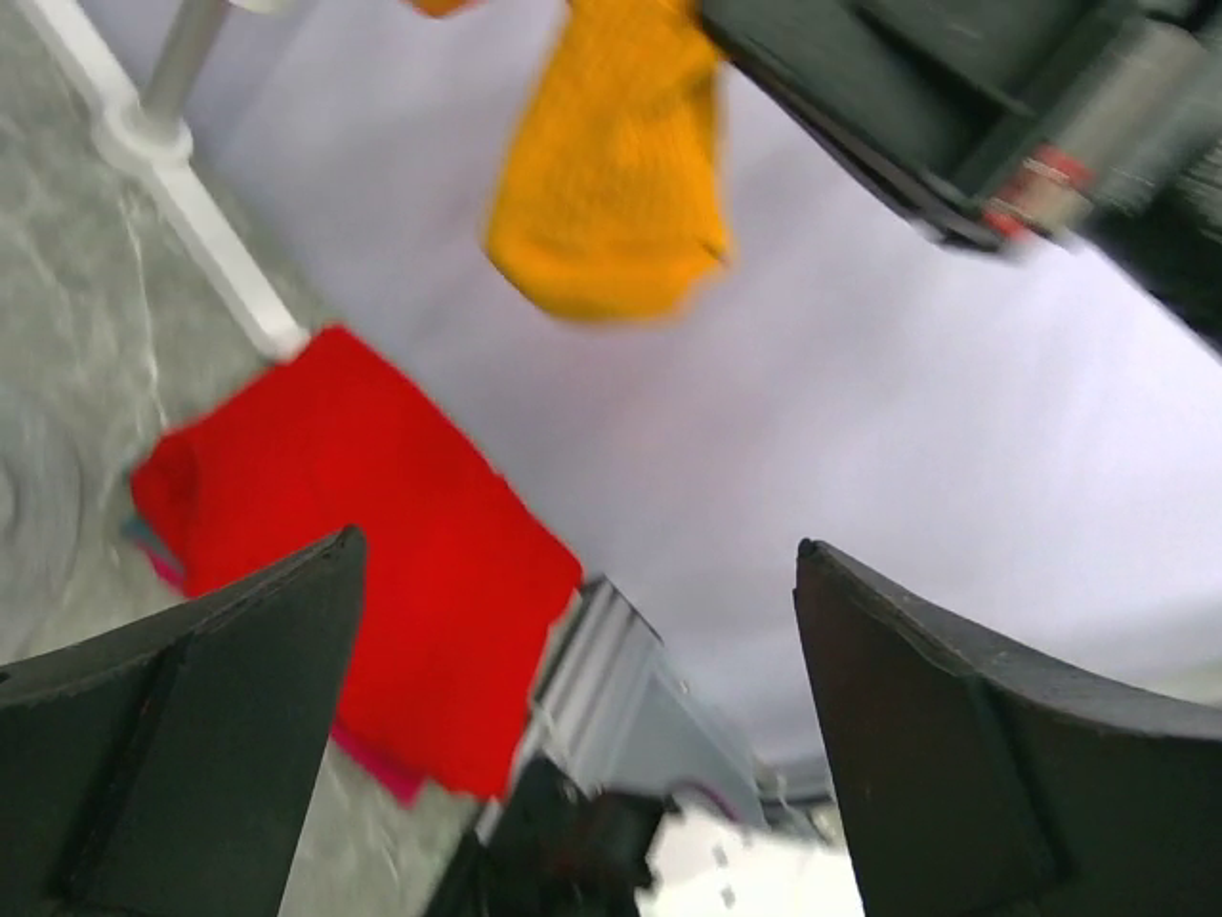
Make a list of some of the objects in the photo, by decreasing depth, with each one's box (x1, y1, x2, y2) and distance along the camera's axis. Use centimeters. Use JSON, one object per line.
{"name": "red cloth", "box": [132, 327, 580, 797], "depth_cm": 52.5}
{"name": "white metal stand", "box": [19, 0, 309, 359], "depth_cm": 50.9}
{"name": "pink cloth", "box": [134, 539, 424, 808], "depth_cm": 47.5}

